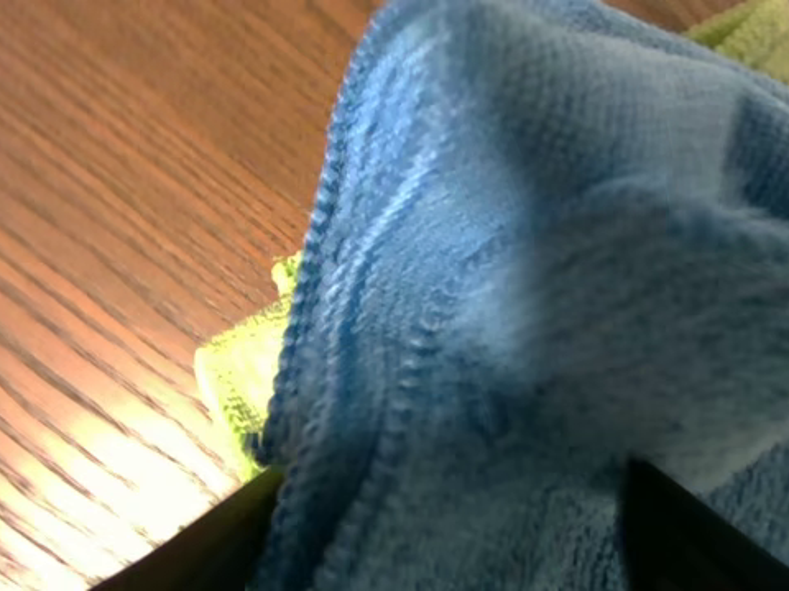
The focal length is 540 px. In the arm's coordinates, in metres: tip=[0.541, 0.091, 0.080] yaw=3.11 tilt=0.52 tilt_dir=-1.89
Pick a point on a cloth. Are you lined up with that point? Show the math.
Cloth: pixel (643, 268)
Going straight down, the gripper lands at: (454, 484)
Offset right in the image ≈ 0.036 m
Offset up in the image ≈ 0.040 m
Image right, in the arm's axes = (cos(yaw), sin(yaw)) = (cos(3.11), sin(3.11)) = (-1.000, 0.032)
Image up, in the arm's axes = (-sin(yaw), cos(yaw)) = (-0.032, -1.000)
Move = offset right × image right + offset up × image up = 0.036 × (-1.000, 0.032) + 0.040 × (-0.032, -1.000) = (-0.037, -0.039) m
New position = tip + move = (0.541, 0.091) + (-0.037, -0.039) = (0.504, 0.052) m
Distance to move = √((-0.037)² + (-0.039)²) = 0.054 m
Lined up (within 0.02 m)? 0.054 ≥ 0.02, so no
